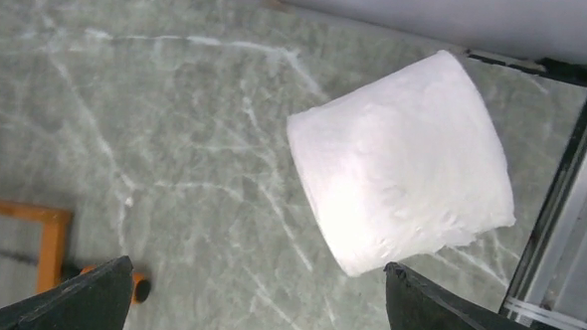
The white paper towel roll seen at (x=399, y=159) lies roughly 0.116 m from the fingertips.
